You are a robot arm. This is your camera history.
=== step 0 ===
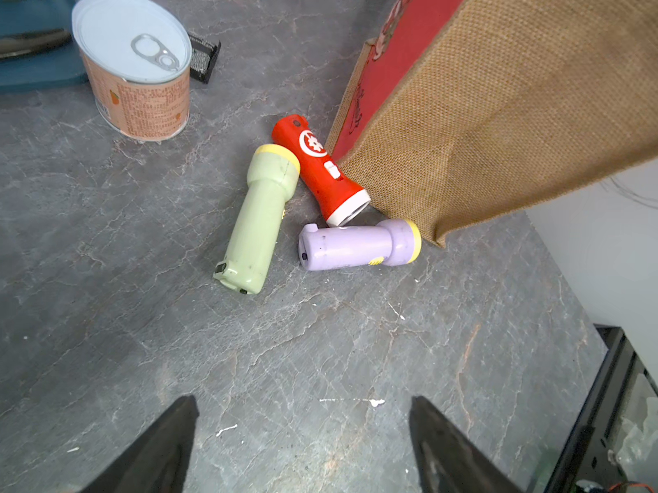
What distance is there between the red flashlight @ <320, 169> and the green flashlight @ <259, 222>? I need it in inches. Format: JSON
{"estimate_in": 3.4}
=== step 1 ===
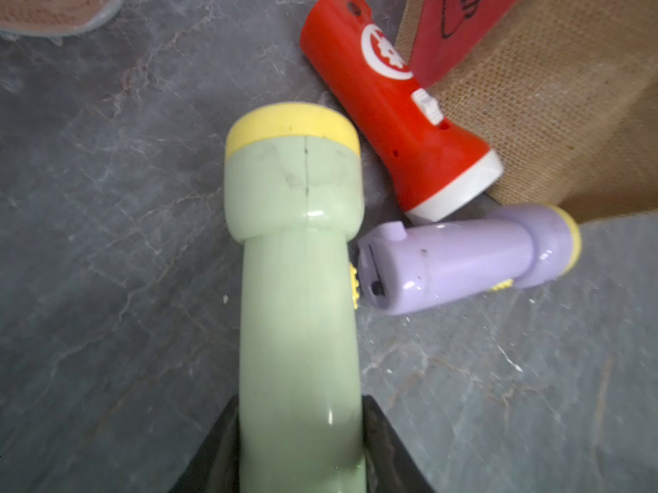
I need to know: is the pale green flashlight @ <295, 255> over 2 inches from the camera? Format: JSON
{"estimate": true}
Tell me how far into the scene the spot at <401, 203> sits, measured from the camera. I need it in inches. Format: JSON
{"estimate_in": 6.0}
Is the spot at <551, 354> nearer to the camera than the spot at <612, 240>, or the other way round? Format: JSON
{"estimate": "spot at <551, 354>"}
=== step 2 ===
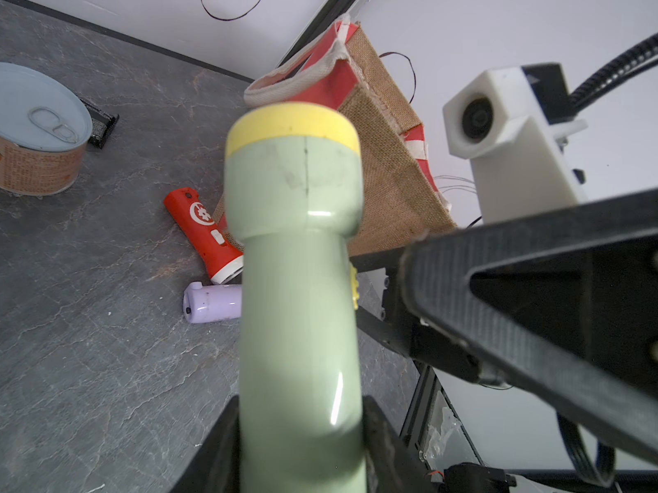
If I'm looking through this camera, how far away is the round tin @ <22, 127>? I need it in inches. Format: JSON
{"estimate_in": 7.3}
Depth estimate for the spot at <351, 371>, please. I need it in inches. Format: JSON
{"estimate_in": 3.0}
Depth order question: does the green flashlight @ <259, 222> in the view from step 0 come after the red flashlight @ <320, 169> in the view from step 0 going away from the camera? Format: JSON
{"estimate": false}
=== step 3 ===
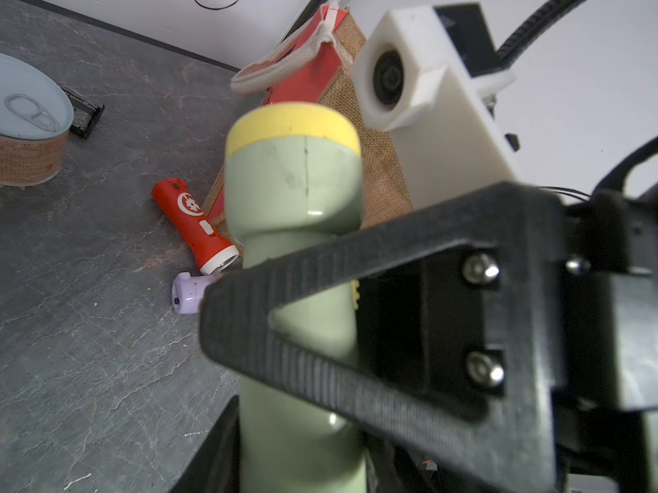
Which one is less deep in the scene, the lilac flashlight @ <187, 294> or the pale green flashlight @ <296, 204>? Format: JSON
{"estimate": "pale green flashlight"}
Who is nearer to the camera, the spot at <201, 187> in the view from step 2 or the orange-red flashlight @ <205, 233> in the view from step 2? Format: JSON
{"estimate": "orange-red flashlight @ <205, 233> in the view from step 2"}
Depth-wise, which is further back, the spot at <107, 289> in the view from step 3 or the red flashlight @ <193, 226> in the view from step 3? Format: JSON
{"estimate": "red flashlight @ <193, 226> in the view from step 3"}
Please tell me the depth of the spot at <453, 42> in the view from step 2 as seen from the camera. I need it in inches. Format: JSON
{"estimate_in": 20.8}
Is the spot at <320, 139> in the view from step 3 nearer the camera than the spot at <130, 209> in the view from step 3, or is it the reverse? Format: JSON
{"estimate": "spot at <320, 139> in the view from step 3"}
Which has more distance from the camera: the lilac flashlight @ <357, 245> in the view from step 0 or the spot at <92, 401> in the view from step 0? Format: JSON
{"estimate": "lilac flashlight @ <357, 245> in the view from step 0"}
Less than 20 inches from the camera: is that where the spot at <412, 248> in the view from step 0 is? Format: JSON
{"estimate": true}
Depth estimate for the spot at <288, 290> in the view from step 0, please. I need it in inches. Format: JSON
{"estimate_in": 9.9}
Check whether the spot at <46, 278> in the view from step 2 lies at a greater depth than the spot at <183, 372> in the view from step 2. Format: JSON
{"estimate": false}
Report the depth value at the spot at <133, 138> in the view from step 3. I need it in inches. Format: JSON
{"estimate_in": 12.8}
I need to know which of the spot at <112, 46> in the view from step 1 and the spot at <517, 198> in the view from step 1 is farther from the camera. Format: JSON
{"estimate": "spot at <517, 198> in the view from step 1"}
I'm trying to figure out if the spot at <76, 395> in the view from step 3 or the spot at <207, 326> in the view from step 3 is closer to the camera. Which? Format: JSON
{"estimate": "spot at <207, 326> in the view from step 3"}
